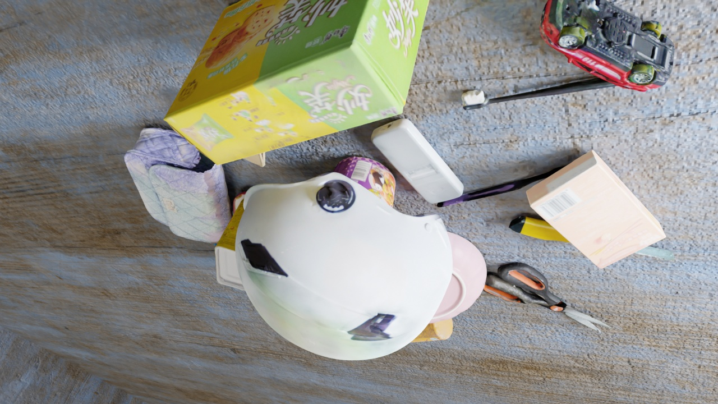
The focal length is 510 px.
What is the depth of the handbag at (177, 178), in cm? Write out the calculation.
Edges: (127, 151), (227, 225)
Physical size: about 18.5 cm
Size in pixels = sqrt((227 - 127)^2 + (225 - 151)^2) = 124 px
Distance = focal length * physical size / size in pixels = 510 * 18.5 / 124 = 76.1 cm
